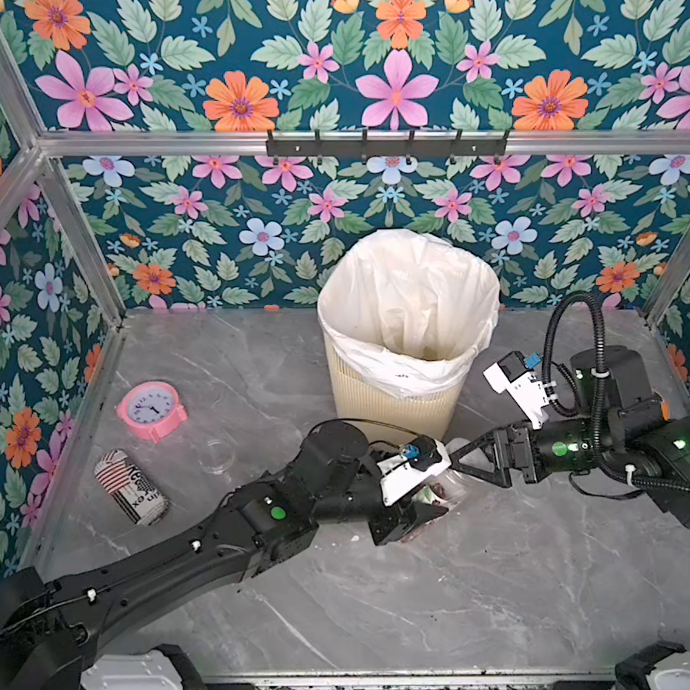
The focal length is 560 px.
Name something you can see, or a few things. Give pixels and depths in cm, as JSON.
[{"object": "pink alarm clock", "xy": [150, 410], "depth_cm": 103.2}, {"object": "striped flag pattern can", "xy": [124, 478], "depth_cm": 93.6}, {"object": "black hook rail", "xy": [316, 146], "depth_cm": 93.7}, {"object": "white plastic bin liner", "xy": [400, 312], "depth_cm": 97.2}]
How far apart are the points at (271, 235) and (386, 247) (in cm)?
29.4
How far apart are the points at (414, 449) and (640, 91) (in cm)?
71.1
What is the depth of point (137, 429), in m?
1.014
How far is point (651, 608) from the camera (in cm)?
84.5
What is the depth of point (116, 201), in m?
1.048
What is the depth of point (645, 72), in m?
0.875
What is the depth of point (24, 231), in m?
0.954
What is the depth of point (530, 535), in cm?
91.3
